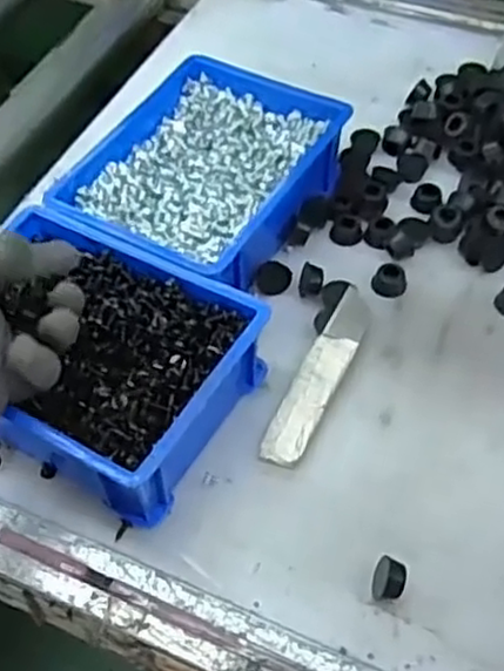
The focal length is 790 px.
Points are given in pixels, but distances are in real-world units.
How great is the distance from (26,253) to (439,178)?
0.341 m

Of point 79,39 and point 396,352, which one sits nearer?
point 396,352

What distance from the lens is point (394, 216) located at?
2.000 ft

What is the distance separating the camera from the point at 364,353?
0.537 m

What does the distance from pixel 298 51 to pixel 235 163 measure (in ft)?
0.689

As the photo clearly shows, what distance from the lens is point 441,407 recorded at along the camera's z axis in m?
0.510

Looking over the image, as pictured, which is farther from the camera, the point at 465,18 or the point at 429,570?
the point at 465,18

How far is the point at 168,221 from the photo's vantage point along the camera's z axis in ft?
1.851

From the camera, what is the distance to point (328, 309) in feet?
1.789

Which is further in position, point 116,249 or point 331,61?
point 331,61

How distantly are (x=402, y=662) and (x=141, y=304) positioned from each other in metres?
0.263

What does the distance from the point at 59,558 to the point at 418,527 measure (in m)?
0.213

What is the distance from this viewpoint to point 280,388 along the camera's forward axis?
519mm

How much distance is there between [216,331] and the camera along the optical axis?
482 millimetres

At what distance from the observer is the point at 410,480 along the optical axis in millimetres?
479

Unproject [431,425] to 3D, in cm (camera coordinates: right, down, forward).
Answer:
(11.5, 5.9, 50.2)

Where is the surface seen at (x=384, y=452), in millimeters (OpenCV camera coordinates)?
(83, 75, 491)

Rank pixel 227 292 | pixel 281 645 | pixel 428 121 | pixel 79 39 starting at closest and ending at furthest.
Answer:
1. pixel 281 645
2. pixel 227 292
3. pixel 428 121
4. pixel 79 39

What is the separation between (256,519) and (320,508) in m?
0.039

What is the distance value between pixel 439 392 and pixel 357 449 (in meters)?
0.071

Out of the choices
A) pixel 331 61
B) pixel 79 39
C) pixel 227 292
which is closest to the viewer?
pixel 227 292

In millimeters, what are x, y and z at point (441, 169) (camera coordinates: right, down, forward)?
(147, -126, 632)

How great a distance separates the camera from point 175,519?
0.464 m
